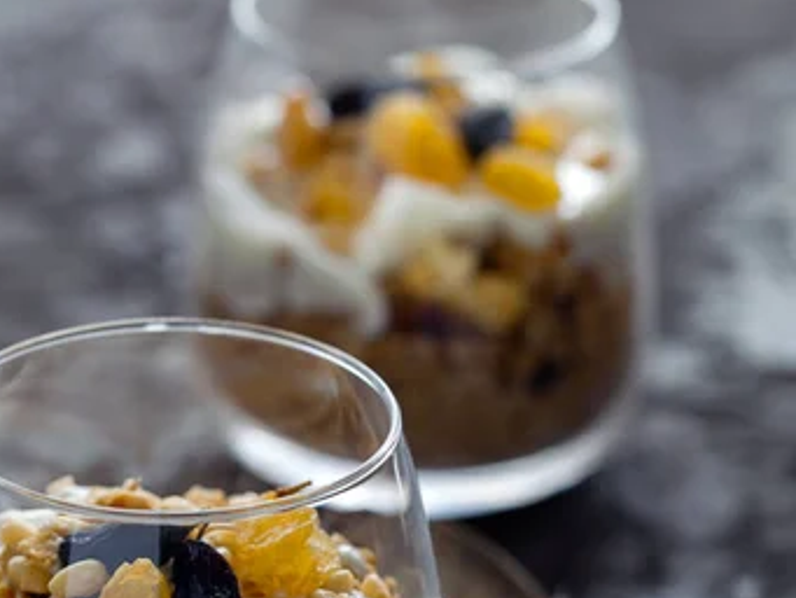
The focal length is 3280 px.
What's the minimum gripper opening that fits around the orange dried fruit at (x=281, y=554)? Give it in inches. 0.6
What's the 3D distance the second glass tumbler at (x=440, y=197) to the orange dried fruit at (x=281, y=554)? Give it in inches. 6.1
